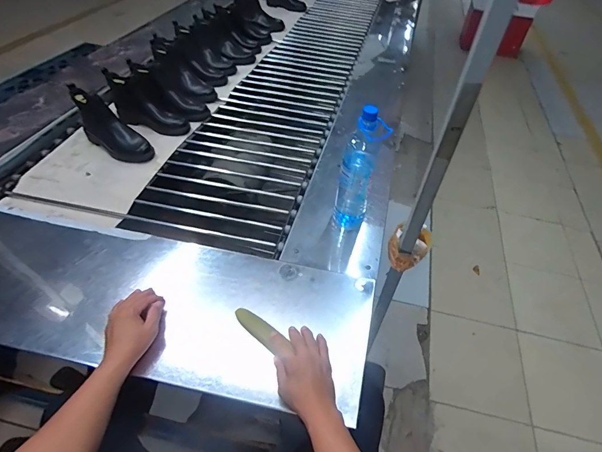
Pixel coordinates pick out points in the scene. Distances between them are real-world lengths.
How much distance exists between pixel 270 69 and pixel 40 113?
85.9 cm

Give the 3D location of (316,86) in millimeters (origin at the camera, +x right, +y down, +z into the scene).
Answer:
(73, -592, 1472)

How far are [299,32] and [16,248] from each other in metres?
1.556

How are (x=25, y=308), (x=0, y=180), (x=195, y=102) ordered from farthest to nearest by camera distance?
(x=195, y=102) > (x=0, y=180) > (x=25, y=308)

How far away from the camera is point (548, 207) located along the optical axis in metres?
1.897

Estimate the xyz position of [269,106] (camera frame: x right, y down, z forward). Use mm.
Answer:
(-117, -466, 1360)

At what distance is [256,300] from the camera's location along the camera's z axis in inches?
29.07

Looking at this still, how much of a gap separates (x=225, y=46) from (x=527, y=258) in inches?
69.49

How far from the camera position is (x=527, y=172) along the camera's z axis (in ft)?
6.844

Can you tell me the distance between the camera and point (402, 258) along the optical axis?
79.6 centimetres

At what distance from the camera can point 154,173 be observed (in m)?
1.054

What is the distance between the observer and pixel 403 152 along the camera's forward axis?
2373 mm

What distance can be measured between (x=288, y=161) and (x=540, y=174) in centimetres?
182.9

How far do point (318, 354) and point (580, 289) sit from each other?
161.5 centimetres

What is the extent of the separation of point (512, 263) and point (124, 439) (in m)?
1.788

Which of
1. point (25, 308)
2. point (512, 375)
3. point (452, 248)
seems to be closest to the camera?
point (25, 308)

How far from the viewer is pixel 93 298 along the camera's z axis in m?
0.731

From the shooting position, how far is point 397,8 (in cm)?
214.6

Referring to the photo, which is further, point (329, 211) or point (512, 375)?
point (512, 375)

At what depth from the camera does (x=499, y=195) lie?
1989 mm

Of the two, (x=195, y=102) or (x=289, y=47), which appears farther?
(x=289, y=47)

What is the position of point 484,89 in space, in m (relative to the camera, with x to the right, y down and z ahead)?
(1.341, -0.989, 2.386)

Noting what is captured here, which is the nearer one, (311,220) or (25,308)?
(25,308)
